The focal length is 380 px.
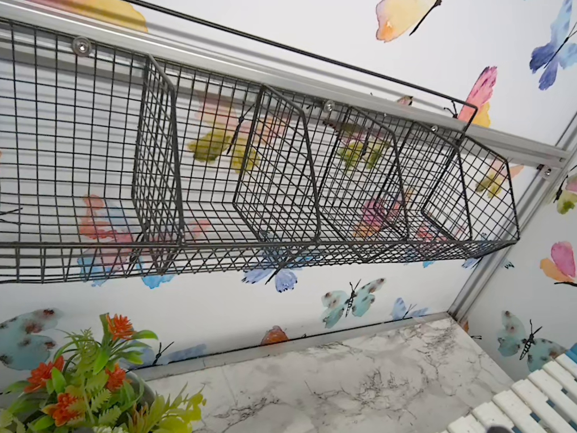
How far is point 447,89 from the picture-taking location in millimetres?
551

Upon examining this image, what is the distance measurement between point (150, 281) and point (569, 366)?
462mm

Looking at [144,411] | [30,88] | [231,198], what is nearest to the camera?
[30,88]

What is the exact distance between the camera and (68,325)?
0.453 metres

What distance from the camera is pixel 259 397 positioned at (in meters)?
0.551

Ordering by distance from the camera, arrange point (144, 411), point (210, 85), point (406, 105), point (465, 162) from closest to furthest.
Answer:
point (144, 411) → point (210, 85) → point (406, 105) → point (465, 162)

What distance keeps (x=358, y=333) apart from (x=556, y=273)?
437 mm

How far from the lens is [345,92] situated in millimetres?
439

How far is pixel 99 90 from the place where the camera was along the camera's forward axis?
32.5 centimetres

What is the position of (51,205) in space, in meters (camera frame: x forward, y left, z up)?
(0.330, 0.207, 0.009)

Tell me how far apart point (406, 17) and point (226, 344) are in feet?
1.650

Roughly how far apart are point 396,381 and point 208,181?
1.586 ft

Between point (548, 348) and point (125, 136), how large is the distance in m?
0.905

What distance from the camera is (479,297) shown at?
93.9cm

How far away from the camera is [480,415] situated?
268 mm

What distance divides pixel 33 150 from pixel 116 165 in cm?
6.9

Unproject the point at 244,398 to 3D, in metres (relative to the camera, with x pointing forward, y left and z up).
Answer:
(0.541, 0.064, -0.245)

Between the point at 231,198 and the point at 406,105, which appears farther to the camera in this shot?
the point at 406,105

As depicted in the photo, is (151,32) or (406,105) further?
(406,105)

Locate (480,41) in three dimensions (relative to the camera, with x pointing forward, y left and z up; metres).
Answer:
(0.533, -0.262, 0.224)

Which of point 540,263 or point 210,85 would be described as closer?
point 210,85

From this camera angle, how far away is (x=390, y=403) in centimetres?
62.7

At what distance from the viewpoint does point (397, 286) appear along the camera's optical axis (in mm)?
779
